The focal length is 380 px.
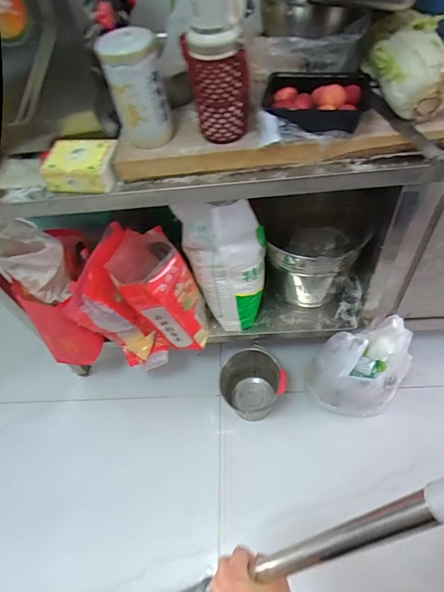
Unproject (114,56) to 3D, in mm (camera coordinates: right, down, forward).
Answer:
(-159, -352, 555)

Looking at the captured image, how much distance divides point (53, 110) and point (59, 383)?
99.1 centimetres

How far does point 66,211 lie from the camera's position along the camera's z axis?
2.437ft

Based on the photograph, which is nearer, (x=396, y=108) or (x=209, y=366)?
(x=396, y=108)

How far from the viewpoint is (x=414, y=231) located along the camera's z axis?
873 mm

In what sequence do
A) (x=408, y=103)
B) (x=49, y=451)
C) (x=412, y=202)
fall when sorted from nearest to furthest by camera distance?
(x=408, y=103), (x=412, y=202), (x=49, y=451)

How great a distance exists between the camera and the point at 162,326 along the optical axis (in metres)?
1.024

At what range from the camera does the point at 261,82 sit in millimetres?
700

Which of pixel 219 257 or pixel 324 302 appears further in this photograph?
pixel 324 302

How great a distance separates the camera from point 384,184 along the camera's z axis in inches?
27.43

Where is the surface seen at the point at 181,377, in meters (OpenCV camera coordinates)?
(-0.151, 0.301, 1.391)

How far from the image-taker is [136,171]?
2.294 feet

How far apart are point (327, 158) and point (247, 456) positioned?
915 millimetres

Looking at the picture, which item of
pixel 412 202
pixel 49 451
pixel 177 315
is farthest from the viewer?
pixel 49 451

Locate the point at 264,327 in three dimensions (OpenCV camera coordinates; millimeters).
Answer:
(129, 98, 1152)

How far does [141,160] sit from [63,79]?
190 mm

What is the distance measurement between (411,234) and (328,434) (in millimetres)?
691

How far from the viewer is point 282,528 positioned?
1.084m

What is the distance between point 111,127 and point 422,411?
4.004ft

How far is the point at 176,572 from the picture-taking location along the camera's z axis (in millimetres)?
1032

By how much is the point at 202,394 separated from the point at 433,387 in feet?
2.593

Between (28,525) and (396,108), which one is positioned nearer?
(396,108)

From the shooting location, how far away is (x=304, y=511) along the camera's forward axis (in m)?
1.105
